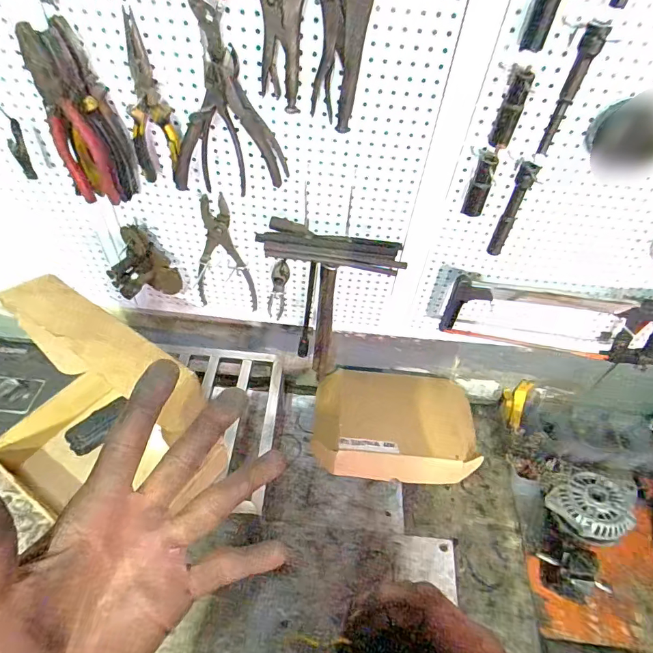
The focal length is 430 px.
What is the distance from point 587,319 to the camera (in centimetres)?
79.6

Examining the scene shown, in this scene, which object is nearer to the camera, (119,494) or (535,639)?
(119,494)

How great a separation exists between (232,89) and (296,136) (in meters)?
0.098

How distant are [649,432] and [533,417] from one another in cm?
25.9

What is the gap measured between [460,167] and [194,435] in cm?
50.5

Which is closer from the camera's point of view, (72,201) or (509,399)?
(72,201)

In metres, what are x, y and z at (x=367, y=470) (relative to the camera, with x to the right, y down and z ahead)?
(0.086, 0.301, 0.888)

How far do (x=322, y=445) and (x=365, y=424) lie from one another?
0.105 metres

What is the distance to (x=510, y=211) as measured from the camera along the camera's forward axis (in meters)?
0.565

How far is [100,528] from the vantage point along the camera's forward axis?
0.217 m

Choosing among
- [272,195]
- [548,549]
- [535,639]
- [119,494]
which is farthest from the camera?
[548,549]

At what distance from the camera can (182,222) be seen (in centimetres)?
67.4

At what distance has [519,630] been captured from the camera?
77.6cm

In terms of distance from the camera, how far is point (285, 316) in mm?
831

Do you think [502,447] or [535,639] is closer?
[535,639]

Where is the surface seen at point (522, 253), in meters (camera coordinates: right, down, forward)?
(0.309, -0.116, 0.673)

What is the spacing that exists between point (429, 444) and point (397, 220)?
496 mm

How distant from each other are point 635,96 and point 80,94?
64.4 centimetres

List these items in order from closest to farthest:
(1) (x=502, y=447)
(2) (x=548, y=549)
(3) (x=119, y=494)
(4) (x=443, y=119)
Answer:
(3) (x=119, y=494) → (4) (x=443, y=119) → (2) (x=548, y=549) → (1) (x=502, y=447)

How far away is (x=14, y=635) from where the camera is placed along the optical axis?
0.606ft

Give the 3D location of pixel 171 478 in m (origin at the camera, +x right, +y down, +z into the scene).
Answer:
(-0.086, 0.084, 0.237)

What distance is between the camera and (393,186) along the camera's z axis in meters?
0.602

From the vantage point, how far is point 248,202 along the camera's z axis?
639mm
